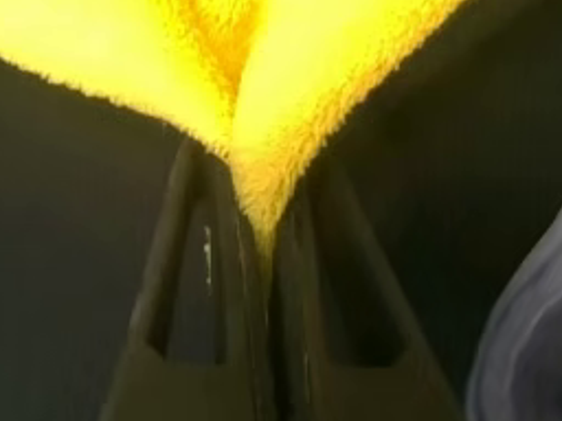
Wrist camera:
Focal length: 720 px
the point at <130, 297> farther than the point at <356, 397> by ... 2.8 inches
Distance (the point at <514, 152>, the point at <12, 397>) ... 4.8 inches
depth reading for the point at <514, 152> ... 5.6 inches
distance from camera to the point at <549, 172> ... 5.7 inches
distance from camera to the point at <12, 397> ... 6.3 inches
